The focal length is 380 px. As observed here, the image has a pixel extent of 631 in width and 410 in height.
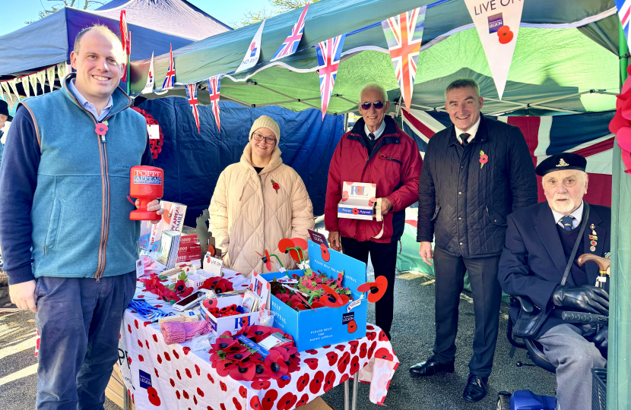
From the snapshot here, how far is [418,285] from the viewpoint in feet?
15.5

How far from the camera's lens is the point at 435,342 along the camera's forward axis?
107 inches

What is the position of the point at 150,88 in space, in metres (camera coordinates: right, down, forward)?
(-1.46, -1.04, 3.42)

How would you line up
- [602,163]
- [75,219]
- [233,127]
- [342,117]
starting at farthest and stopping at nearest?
[342,117]
[233,127]
[602,163]
[75,219]

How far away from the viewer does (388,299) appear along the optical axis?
275 cm

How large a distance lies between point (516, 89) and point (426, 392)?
2803 millimetres

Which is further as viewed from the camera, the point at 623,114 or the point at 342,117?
the point at 342,117

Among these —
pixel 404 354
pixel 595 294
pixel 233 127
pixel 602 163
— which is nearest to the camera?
pixel 595 294

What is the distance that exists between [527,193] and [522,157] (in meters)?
0.22

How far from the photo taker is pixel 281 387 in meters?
1.32

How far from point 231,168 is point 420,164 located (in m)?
1.35

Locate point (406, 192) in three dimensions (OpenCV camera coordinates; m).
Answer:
(0.63, -0.09, 2.68)

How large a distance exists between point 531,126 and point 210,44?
3.36 metres

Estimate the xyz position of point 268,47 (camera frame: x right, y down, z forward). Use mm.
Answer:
(-278, -937, 2285)

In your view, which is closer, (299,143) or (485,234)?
(485,234)

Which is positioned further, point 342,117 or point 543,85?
point 342,117

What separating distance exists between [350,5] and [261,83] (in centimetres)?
219

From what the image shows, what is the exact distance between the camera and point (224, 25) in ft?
21.7

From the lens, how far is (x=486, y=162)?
2334 millimetres

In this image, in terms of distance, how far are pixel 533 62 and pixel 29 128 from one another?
3.17 m

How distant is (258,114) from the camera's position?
19.8ft

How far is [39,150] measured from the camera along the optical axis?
1.44 m

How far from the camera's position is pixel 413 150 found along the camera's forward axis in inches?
110
